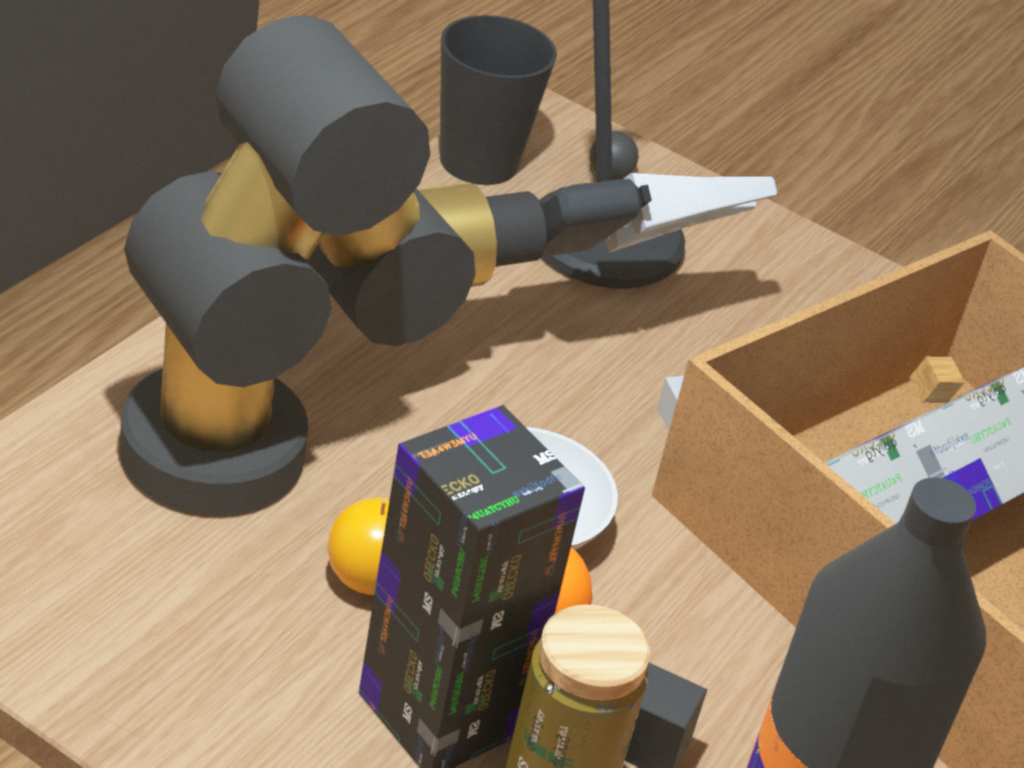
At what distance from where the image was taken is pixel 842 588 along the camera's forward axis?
0.97 m

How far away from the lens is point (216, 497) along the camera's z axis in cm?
129.0

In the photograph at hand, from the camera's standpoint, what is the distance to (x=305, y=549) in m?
1.29

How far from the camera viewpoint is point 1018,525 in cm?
141.3

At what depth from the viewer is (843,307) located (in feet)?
4.54

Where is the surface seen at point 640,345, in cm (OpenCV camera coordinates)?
(9.4, -2.8, 150.6)

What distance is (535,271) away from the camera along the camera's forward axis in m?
1.55

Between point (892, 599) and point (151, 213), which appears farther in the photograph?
point (151, 213)

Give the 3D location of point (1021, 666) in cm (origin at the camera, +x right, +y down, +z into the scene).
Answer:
(28.8, 16.0, 116.4)

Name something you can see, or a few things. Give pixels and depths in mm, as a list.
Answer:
- bottle (882, 647): 959 mm
- jar (581, 691): 1085 mm

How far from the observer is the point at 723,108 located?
3353mm

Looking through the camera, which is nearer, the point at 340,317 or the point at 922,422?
the point at 922,422

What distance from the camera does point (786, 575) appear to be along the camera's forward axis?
129.9cm

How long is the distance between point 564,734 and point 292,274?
0.32 metres

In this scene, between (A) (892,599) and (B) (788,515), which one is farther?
(B) (788,515)

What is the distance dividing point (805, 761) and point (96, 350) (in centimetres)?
179.3

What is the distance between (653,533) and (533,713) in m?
0.27

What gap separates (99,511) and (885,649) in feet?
1.80
